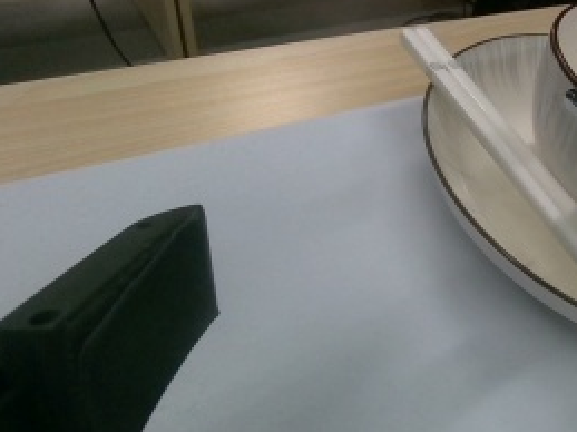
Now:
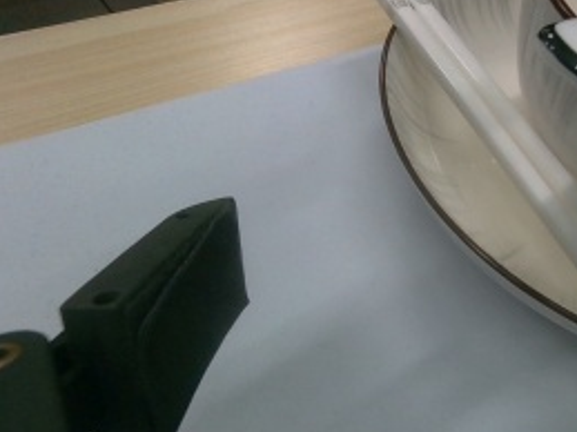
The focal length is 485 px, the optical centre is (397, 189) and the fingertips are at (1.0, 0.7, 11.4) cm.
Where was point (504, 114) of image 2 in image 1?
[523, 155]
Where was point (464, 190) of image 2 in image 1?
[486, 217]
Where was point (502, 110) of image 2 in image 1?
[521, 151]
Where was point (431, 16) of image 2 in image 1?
[461, 77]
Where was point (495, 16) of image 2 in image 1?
[506, 80]
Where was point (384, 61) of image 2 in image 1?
[425, 110]
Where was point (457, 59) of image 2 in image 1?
[483, 110]
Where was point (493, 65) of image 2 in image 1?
[504, 120]
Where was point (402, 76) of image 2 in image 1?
[437, 124]
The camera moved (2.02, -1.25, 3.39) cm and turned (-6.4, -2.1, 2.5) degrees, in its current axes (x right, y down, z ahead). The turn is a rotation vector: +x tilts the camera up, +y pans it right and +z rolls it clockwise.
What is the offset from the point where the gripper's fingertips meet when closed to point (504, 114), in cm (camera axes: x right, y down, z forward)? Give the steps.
Same point in image 1: (523, 155)
Lens distortion: small
With the camera's turn undone = (523, 155) rotated by (6.4, 2.1, -2.5) degrees = (541, 93)
Disparity in x = 541 - 504 = 37 px
Pixels from centre = 541 - 397 = 144 px
Depth = (focal length * move right - pixels from centre * move ahead) / disparity = (485 * 2.02 - 144 * 3.39) / 37 = (979.7 - 488.16) / 37 = 491.54 / 37 = 13.3 cm
Right of the camera = (x - centre x) * depth / focal length = (504 - 397) * 13.3 / 485 = 2.9 cm
Down from the camera = (y - centre y) * depth / focal length = (114 - 189) * 13.3 / 485 = -2.1 cm
Offset = (right, down, depth) - fingertips = (2.9, -2.1, 13.3) - (1.0, 0.7, 11.4) = (1.9, -2.8, 1.9) cm
Would the fingertips close on that exact spot? no
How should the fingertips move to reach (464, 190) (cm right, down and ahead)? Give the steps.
Same point in image 1: (486, 217)
Lens distortion: small
With the camera's turn undone = (486, 217) rotated by (6.4, 2.1, -2.5) degrees = (505, 158)
Disparity in x = 505 - 464 = 41 px
Pixels from centre = 505 - 397 = 108 px
Depth = (focal length * move right - pixels from centre * move ahead) / disparity = (485 * 2.02 - 108 * 3.39) / 41 = (979.7 - 366.12) / 41 = 613.58 / 41 = 15.0 cm
Right of the camera = (x - centre x) * depth / focal length = (464 - 397) * 15.0 / 485 = 2.1 cm
Down from the camera = (y - centre y) * depth / focal length = (190 - 189) * 15.0 / 485 = 0.0 cm
Offset = (right, down, depth) - fingertips = (2.1, 0.0, 15.0) - (1.0, 0.7, 11.4) = (1.1, -0.7, 3.6) cm
Would the fingertips close on that exact spot? no
